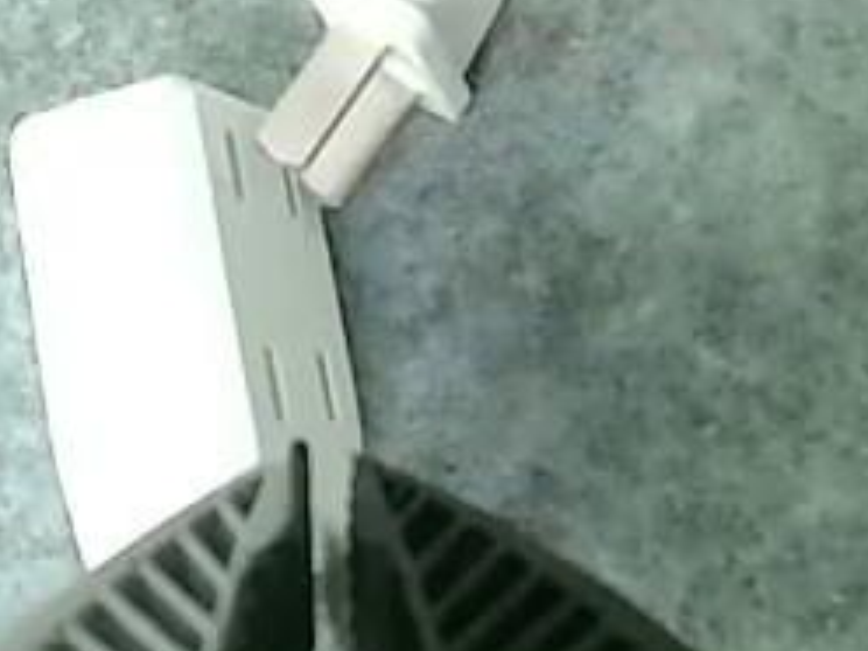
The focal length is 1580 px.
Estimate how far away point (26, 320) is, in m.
0.186
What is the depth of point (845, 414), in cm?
15.1
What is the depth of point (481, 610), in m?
0.107
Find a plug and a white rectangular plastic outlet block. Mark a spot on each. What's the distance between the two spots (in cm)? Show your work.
Plug: pixel (407, 5), depth ≈ 15.5 cm
White rectangular plastic outlet block: pixel (173, 250), depth ≈ 14.4 cm
Difference in the image plane ≈ 3.2 cm
Depth difference = 15.5 - 14.4 = 1.1 cm
Total distance = √(difference in the image plane² + depth difference²) = √(3.2² + 1.1²) = 3.4 cm
